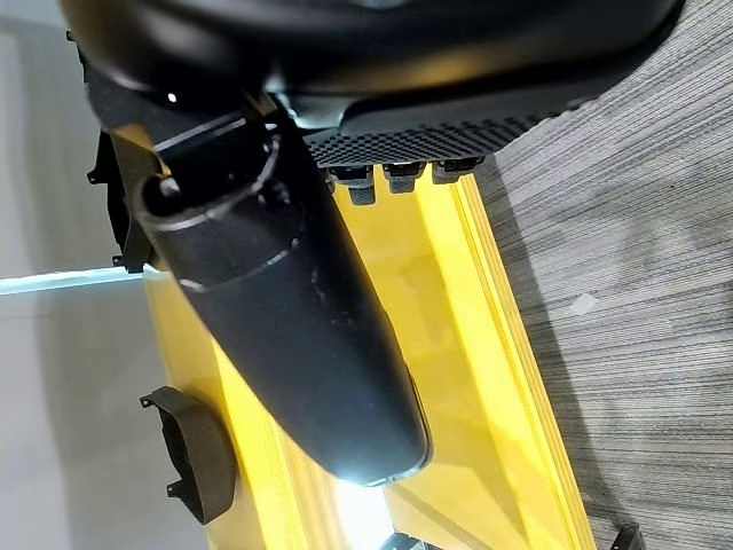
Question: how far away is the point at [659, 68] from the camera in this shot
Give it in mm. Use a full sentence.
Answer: The point at [659, 68] appears at a camera distance of 541 millimetres.

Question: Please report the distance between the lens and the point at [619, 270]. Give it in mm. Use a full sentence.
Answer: The point at [619, 270] is at a depth of 622 millimetres.

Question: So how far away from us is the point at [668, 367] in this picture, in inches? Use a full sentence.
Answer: The point at [668, 367] sits 23.0 inches from the camera.

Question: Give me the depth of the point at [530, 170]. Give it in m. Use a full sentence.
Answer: From the lens, the point at [530, 170] is about 0.710 metres away.

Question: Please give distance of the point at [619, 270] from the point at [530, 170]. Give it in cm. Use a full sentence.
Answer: The 3D distance between the point at [619, 270] and the point at [530, 170] comes to 25.5 centimetres.

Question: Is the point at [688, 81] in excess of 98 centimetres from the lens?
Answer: No.

